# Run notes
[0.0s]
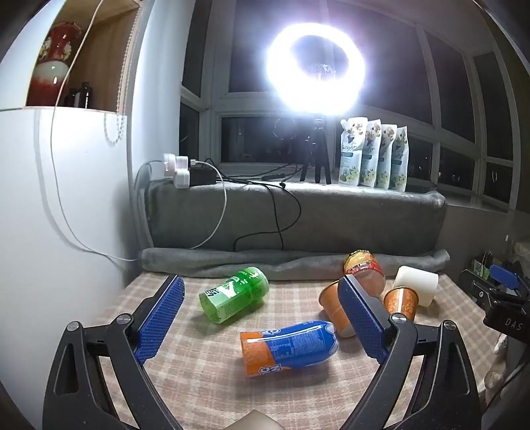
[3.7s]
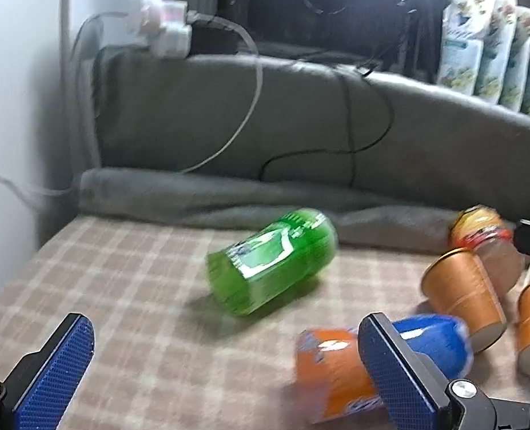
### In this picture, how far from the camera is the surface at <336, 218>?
41.5 centimeters

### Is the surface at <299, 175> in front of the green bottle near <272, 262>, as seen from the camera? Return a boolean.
false

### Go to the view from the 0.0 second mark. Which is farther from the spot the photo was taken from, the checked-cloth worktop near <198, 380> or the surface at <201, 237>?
the surface at <201, 237>

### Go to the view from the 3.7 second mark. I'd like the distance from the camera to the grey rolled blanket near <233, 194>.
41.9 centimeters

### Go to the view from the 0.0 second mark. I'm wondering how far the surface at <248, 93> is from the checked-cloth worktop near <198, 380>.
125.7 centimeters

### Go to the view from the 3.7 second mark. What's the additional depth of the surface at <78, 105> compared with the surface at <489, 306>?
15.3 centimeters

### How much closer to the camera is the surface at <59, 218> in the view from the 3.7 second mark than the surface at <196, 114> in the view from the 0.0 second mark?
55.2 centimeters

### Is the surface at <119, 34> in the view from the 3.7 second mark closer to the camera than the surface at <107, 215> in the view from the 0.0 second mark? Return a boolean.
false

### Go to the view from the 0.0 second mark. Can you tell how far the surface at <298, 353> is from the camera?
20.6 centimeters

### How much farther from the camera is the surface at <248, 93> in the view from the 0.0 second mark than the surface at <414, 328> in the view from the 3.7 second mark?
80.1 centimeters

